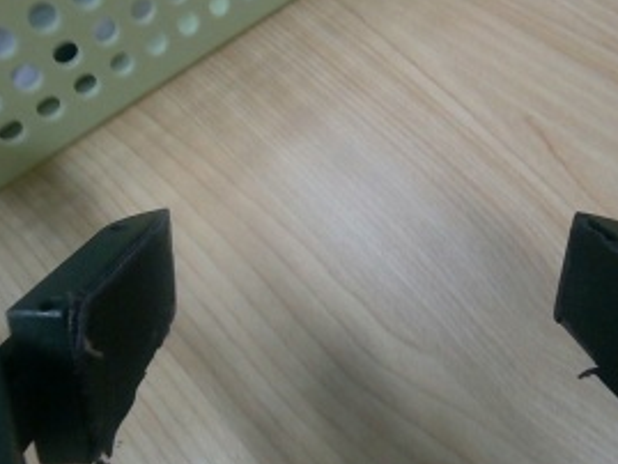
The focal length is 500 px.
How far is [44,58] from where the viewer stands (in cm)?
15.8

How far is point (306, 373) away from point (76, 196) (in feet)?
0.349

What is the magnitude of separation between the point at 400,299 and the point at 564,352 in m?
0.051

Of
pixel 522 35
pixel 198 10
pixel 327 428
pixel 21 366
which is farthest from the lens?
pixel 522 35

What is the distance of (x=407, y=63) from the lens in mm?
204

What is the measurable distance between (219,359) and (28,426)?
0.300 feet

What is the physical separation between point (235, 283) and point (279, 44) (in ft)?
0.356

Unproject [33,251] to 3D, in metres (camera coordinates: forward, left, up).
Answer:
(0.175, 0.096, -0.007)

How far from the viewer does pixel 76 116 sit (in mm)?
184

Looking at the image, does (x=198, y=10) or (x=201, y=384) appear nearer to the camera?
(x=201, y=384)

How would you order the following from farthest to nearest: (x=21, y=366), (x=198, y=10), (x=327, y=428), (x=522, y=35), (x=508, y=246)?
(x=522, y=35) > (x=198, y=10) > (x=508, y=246) > (x=327, y=428) > (x=21, y=366)

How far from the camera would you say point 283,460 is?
0.143 metres

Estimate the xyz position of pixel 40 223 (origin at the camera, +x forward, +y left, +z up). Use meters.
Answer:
(0.180, 0.096, 0.003)

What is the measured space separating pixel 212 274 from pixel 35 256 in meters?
0.063

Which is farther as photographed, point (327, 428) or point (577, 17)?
point (577, 17)

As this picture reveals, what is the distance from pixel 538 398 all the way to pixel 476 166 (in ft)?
0.266

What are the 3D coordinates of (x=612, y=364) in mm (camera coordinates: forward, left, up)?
(80, -49, -21)

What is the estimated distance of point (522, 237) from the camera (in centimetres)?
16.8

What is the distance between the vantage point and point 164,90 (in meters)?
0.204

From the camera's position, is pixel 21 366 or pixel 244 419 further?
pixel 244 419

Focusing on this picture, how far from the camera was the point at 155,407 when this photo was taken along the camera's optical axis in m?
0.150

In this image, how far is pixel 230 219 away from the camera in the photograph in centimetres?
17.7

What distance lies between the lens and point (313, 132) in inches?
7.53
